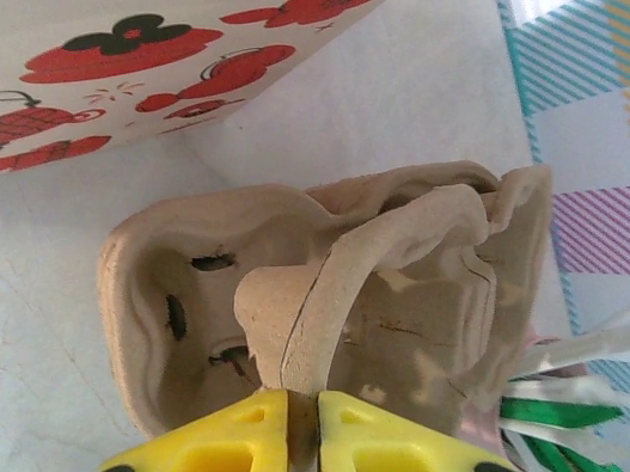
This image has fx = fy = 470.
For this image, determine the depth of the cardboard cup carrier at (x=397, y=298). About 17.5 centimetres
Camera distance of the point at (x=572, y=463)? About 30.8 centimetres
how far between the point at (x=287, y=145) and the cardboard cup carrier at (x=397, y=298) About 20.9 centimetres
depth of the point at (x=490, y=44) About 45.7 centimetres
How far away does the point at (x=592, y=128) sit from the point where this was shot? About 45.0 centimetres
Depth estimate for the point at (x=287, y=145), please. About 35.6 centimetres
